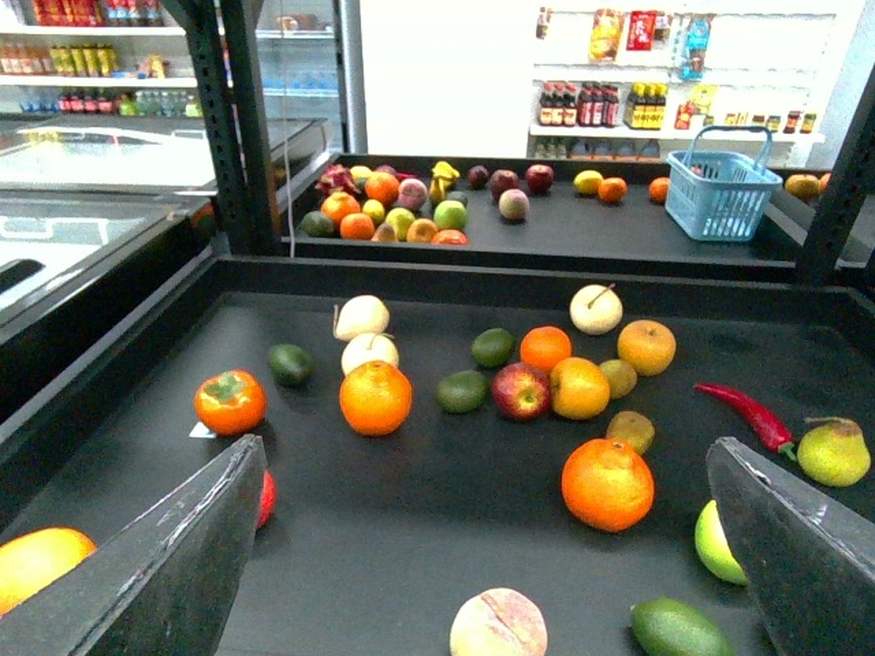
- In the wrist view, how should the gripper be shifted to sit in line with the peach? Give it in millimetres.
= right: 42; down: 377
- What is the forward (approach-axis) distance from the jaw tips to the peach? Give it in millimetres. Number only.
= 199
